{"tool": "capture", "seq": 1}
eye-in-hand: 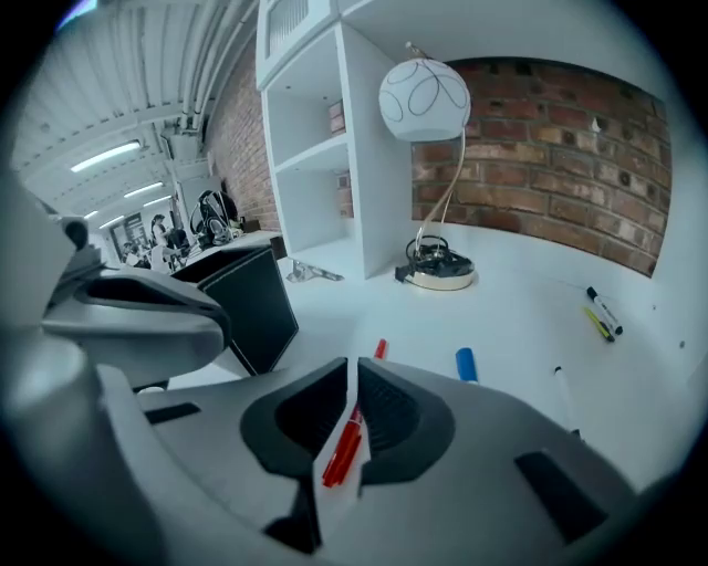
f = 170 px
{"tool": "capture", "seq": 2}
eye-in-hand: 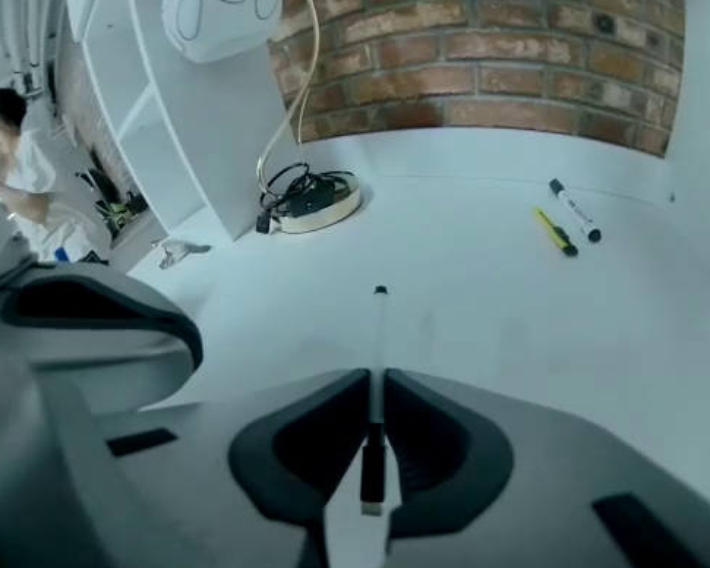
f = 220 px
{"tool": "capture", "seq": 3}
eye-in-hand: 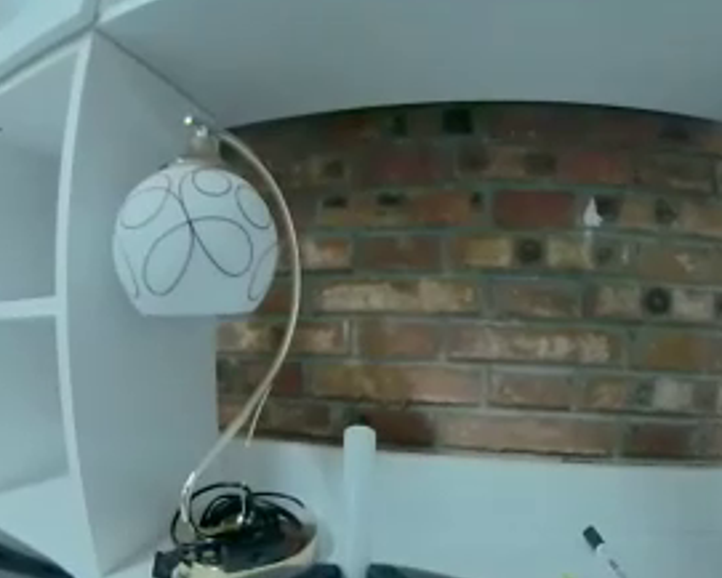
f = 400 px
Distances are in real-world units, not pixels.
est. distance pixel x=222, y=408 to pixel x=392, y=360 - 0.278 m.
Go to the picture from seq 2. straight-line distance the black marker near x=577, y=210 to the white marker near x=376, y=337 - 0.287 m.
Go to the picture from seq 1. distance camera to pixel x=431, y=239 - 0.412 m.
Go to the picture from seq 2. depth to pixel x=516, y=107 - 0.246 m.
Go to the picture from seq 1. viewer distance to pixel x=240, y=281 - 0.120 m.
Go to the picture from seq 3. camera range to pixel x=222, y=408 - 0.583 m.
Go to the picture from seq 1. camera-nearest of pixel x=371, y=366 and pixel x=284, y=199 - Pixel x=371, y=366.
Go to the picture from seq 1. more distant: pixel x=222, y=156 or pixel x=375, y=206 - Pixel x=222, y=156.
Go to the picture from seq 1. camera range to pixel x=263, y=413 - 0.042 m.
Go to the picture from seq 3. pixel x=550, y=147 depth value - 0.504 m.
